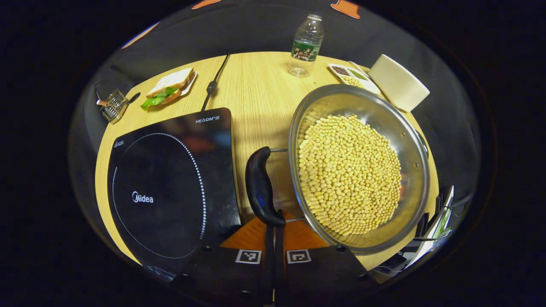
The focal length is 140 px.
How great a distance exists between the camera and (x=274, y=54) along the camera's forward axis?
0.32 m

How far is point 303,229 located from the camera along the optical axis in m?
0.10

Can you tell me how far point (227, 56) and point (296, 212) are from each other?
457 millimetres

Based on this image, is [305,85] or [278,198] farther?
[305,85]

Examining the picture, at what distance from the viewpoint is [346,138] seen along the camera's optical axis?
18.3 centimetres

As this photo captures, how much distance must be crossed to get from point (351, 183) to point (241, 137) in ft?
0.56

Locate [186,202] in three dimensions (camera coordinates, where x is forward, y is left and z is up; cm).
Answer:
(10.5, 8.4, -5.3)

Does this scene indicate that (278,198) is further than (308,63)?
No

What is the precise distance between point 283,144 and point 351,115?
0.13 metres

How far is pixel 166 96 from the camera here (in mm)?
177

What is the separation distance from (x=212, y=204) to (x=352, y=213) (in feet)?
0.56

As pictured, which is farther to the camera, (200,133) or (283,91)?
(283,91)

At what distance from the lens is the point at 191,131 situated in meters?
0.14

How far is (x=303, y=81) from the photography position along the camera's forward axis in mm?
256

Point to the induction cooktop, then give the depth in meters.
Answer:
(170, 187), 0.108 meters

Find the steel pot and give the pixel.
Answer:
(409, 128)

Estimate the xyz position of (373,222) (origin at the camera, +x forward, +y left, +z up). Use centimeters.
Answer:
(13.5, -15.1, -11.6)

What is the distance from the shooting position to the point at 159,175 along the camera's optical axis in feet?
0.36

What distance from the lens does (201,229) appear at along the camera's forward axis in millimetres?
96
